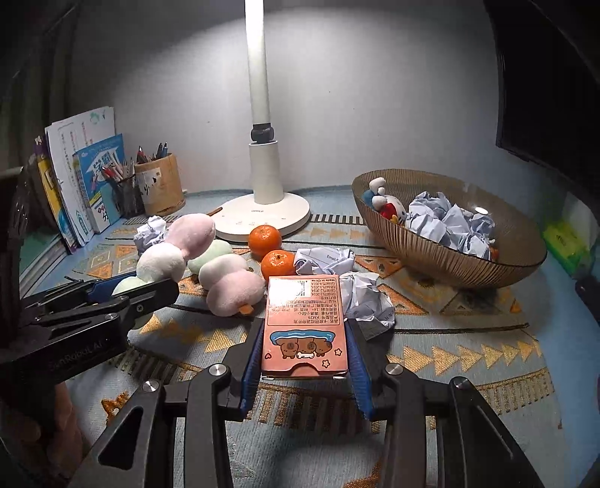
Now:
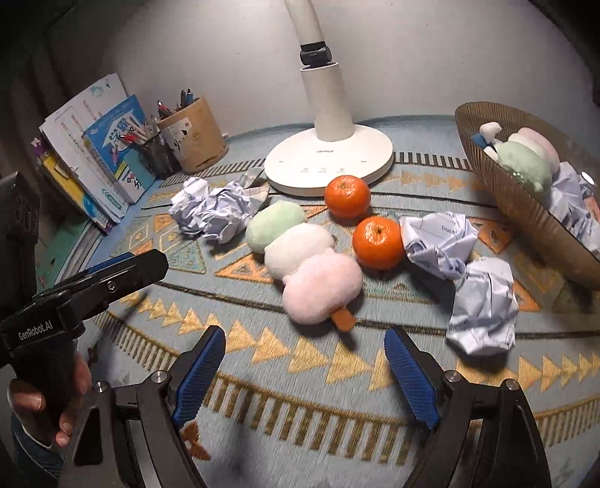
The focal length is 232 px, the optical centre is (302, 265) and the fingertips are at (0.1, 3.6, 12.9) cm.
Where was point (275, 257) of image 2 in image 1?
[205, 273]
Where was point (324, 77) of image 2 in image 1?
[265, 152]
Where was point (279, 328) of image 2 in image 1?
[203, 323]
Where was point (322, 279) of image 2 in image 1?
[233, 284]
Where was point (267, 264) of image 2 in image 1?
[200, 280]
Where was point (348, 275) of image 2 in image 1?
[252, 283]
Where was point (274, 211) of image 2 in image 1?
[210, 245]
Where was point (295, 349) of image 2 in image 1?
[212, 336]
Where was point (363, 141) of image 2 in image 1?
[286, 204]
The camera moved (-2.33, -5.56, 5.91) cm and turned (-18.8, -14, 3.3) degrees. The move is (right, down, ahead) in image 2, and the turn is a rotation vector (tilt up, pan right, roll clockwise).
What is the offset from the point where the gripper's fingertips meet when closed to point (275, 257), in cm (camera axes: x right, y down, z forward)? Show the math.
In image 1: (205, 273)
Lens distortion: small
Corrected for the turn = (205, 273) rotated by (18.8, 14, -3.3) degrees = (263, 201)
Parallax in y = 201 - 257 = -56 px
Pixels from centre = 201 - 265 = -64 px
Depth = (focal length · move down - pixels from centre · move ahead) / parallax = (232 · (-5.56) - (-64) · 5.91) / (-56) = (-1289.92 - (-378.24)) / (-56) = -911.68 / (-56) = 16.3 cm
Right of the camera = (x - centre x) · depth / focal length = (275 - 302) · 16.3 / 232 = -1.9 cm
Down from the camera = (y - centre y) · depth / focal length = (257 - 265) · 16.3 / 232 = -0.6 cm
Offset = (right, down, depth) - fingertips = (-1.9, -0.6, 16.3) - (0.1, 3.6, 12.9) = (-2.0, -4.2, 3.4) cm
Between the fingers? no
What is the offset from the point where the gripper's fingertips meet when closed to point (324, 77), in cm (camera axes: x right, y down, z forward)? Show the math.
In image 1: (265, 152)
Lens distortion: too large to triangulate
Depth ≈ 19.0 cm
Right of the camera ≈ 2.3 cm
Down from the camera ≈ -20.5 cm
Offset = (right, down, depth) - fingertips = (2.3, -20.5, 19.0) - (0.1, 3.6, 12.9) = (2.2, -24.1, 6.1) cm
Between the fingers? no
